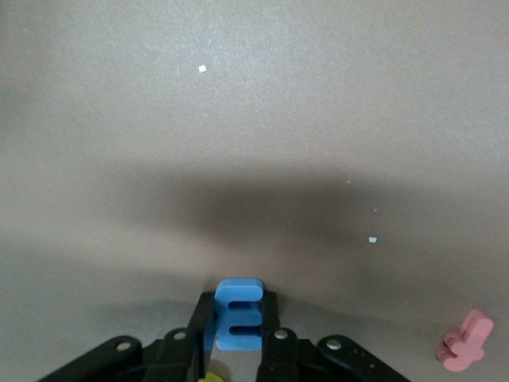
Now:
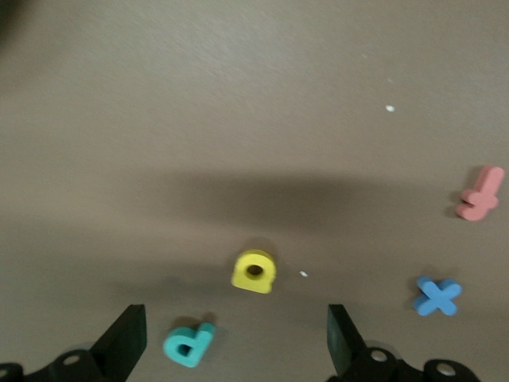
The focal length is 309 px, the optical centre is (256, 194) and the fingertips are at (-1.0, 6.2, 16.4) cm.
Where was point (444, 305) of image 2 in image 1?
out of view
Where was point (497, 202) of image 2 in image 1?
[483, 354]
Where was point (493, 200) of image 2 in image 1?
[479, 352]
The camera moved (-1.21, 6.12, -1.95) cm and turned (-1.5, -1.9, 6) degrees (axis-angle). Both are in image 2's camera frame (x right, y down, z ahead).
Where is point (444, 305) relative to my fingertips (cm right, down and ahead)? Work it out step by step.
Same point in image 1: out of view, so can't triangulate
Depth ≈ 19.1 cm
Right of the camera ≈ 11.8 cm
Down from the camera ≈ 6.9 cm
Offset = (right, down, depth) - fingertips = (11.8, 6.9, 19.1) - (-1.0, 6.2, 16.4) = (12.8, 0.7, 2.7) cm
Between the fingers? no
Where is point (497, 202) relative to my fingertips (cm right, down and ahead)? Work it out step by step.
Same point in image 1: (483, 354)
Lens distortion: small
With the camera's turn undone = (483, 354) rotated by (1.5, 1.9, -6) degrees = (512, 323)
Parallax in y = 323 - 202 = 121 px
Pixels from centre = 323 - 194 = 129 px
Depth = (focal length * move down - pixels from centre * move ahead) / parallax = (309 * 6.12 - 129 * (-1.95)) / 121 = (1891.08 - (-251.55)) / 121 = 2142.63 / 121 = 17.7 cm
Right of the camera = (x - centre x) * depth / focal length = (497 - 256) * 17.7 / 309 = 13.8 cm
Down from the camera = (y - centre y) * depth / focal length = (202 - 194) * 17.7 / 309 = 0.5 cm
Offset = (right, down, depth) - fingertips = (13.8, 0.5, 17.7) - (-1.0, 6.2, 16.4) = (14.8, -5.7, 1.3) cm
Between the fingers? no
